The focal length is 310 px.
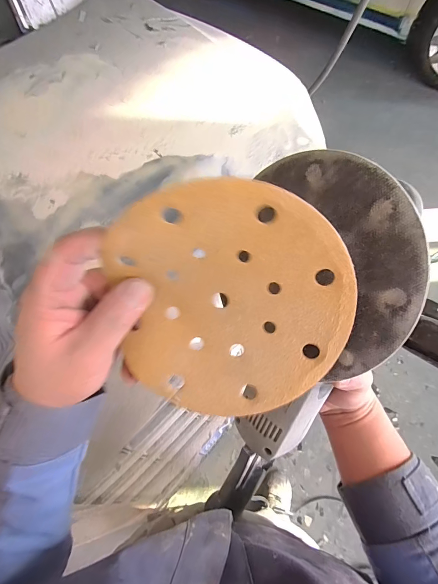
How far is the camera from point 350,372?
183mm

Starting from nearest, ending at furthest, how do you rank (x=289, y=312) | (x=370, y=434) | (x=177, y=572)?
(x=289, y=312) < (x=177, y=572) < (x=370, y=434)

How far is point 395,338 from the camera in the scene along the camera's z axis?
0.165m

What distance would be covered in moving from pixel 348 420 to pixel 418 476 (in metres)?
0.074

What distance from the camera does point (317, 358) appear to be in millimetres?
182

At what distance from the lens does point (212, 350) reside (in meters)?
0.193

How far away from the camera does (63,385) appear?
0.190 metres

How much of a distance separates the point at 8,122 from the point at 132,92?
0.939ft

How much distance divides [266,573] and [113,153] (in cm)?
72.3

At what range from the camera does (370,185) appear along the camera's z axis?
0.165 meters

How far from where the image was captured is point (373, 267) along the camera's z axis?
0.166 m

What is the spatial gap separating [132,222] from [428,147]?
2563 mm

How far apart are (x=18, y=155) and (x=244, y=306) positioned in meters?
0.704

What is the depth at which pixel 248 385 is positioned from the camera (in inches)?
7.56

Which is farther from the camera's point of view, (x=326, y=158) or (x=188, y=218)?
(x=326, y=158)

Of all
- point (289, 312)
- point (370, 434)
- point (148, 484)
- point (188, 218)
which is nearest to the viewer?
point (188, 218)

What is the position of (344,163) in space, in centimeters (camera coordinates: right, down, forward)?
(6.9, -7.1, 17.3)

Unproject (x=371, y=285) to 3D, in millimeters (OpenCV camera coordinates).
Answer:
(81, -3, 167)

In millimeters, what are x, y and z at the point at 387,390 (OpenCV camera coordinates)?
(714, 420, 1334)

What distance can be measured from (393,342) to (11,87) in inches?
38.73

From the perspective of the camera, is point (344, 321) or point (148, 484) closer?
point (344, 321)

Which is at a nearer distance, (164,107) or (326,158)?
(326,158)

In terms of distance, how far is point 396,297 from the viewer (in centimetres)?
16.1
